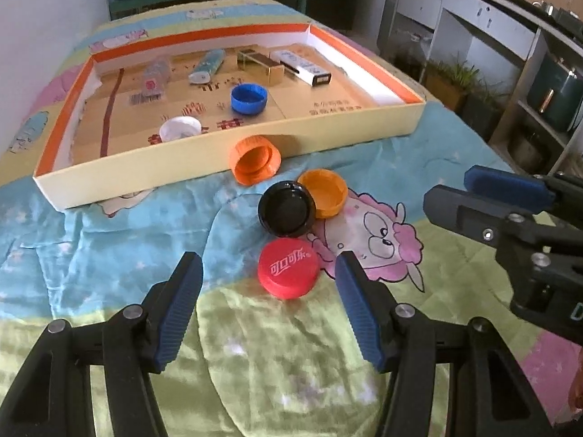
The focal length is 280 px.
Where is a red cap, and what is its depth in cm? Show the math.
Position in the image: (287, 271)
Edge pixels: (257, 268), (319, 268)
Span in the image = 319 − 257 = 62 px
Actual span ≈ 2.9 cm
Distance from the camera = focal length × actual span / span in the image = 280 × 2.9 / 62 = 13.1 cm
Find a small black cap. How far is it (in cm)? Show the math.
Position in the image: (287, 208)
Edge pixels: (257, 208), (315, 210)
Span in the image = √((315 − 257)² + (210 − 208)²) = 58 px
Actual span ≈ 3.0 cm
Distance from the camera = focal length × actual span / span in the image = 280 × 3.0 / 58 = 14.5 cm
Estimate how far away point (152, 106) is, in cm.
22.0
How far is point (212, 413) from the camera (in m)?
0.086
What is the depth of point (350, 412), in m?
0.086
